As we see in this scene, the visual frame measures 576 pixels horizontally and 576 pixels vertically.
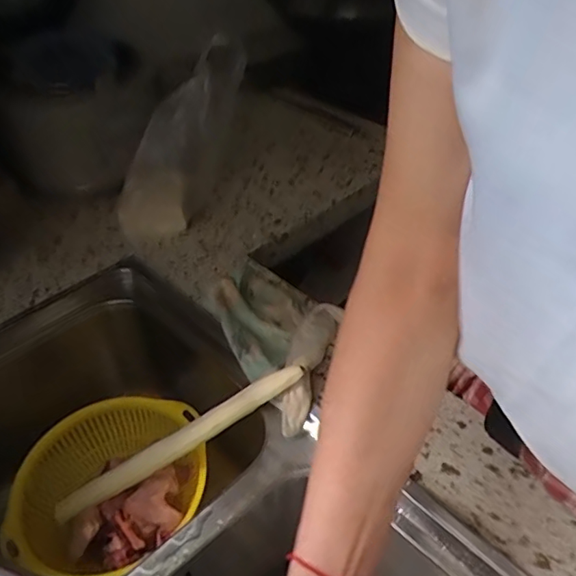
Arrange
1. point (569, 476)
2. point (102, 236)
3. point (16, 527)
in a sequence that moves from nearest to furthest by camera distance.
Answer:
point (569, 476), point (16, 527), point (102, 236)

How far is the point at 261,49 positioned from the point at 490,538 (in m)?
1.001

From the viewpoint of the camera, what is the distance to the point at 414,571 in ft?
1.504

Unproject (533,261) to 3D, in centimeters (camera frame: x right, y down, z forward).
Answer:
(11.2, -1.2, 24.7)

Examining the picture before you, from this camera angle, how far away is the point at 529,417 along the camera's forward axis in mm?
316

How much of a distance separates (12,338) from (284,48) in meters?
0.874

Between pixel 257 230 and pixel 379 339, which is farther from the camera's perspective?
pixel 257 230

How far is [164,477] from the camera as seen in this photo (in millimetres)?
616

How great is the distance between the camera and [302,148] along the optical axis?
0.936 meters

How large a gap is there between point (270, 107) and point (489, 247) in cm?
89.4

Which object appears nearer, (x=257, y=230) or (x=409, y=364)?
(x=409, y=364)

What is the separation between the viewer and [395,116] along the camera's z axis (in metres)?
0.314

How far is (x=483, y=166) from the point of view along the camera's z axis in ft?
0.828

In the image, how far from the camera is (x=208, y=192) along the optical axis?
761 mm

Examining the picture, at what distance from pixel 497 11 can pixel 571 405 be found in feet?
0.612

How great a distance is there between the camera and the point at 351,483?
333 mm

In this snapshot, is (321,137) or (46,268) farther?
(321,137)

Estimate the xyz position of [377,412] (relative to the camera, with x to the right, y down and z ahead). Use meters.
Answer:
(0.057, 0.078, 0.340)

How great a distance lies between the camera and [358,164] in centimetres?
87.5

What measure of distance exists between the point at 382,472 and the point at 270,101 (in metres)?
0.910

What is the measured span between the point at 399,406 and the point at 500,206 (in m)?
0.149

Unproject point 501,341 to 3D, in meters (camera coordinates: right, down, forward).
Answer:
(0.117, 0.029, 0.296)

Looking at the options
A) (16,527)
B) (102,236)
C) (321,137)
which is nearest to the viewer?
(16,527)
